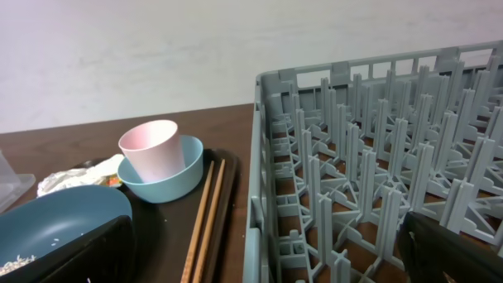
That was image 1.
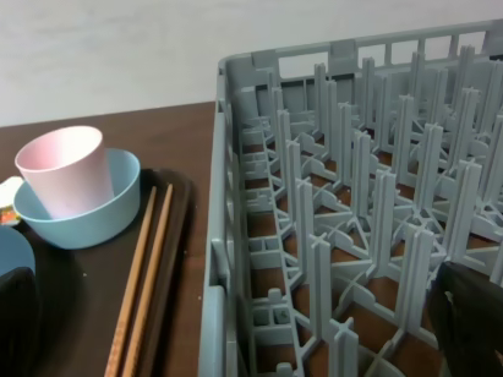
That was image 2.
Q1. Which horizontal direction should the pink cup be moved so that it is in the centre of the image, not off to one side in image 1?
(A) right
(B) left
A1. (A) right

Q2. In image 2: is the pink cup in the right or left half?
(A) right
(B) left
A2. (B) left

